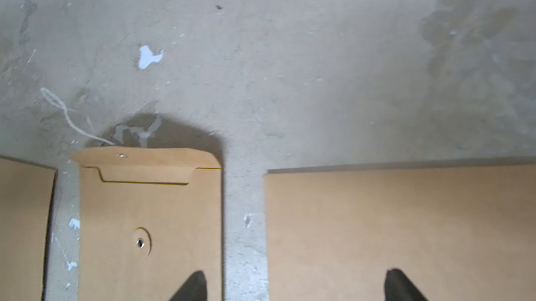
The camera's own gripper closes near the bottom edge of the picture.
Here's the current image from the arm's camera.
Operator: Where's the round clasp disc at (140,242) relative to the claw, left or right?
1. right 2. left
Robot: 2.
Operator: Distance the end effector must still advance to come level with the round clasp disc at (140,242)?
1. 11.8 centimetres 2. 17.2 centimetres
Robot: 1.
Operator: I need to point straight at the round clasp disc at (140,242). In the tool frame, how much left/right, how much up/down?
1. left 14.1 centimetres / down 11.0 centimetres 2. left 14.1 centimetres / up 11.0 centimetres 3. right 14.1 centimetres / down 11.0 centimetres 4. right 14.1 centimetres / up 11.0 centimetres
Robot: 1.
